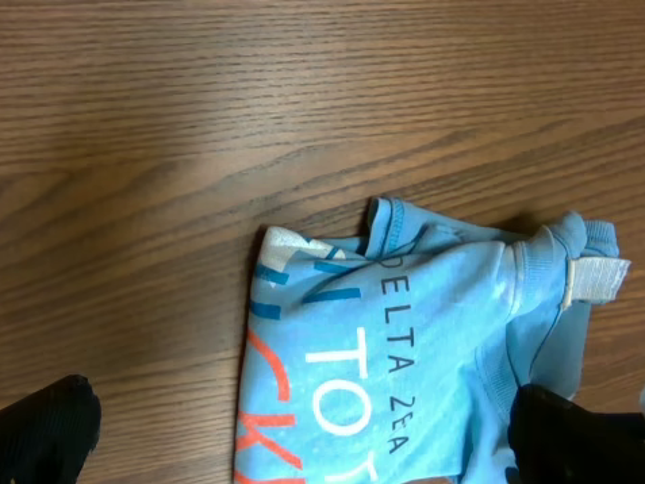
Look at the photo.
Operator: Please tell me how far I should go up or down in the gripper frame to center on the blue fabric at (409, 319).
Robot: down: 7.6 cm
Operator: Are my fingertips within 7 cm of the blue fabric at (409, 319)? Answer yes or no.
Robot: no
